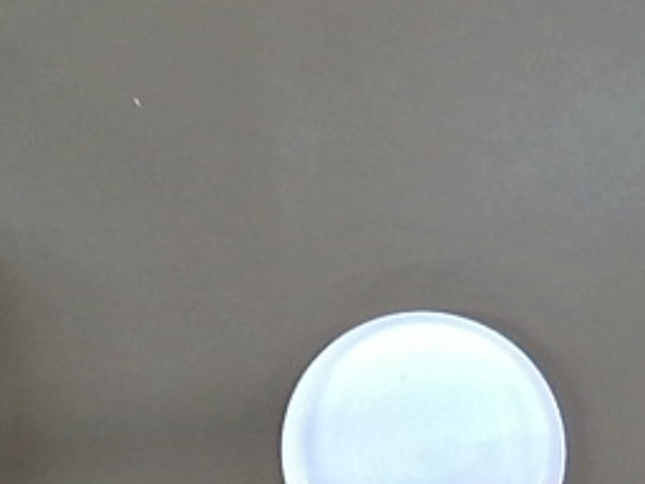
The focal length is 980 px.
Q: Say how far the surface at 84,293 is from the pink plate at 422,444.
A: About 244 millimeters
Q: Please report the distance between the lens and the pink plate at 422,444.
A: About 628 millimeters
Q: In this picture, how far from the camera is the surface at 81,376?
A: About 675 millimeters
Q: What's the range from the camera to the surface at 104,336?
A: About 672 millimeters
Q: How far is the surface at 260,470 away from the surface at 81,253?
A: About 184 millimeters
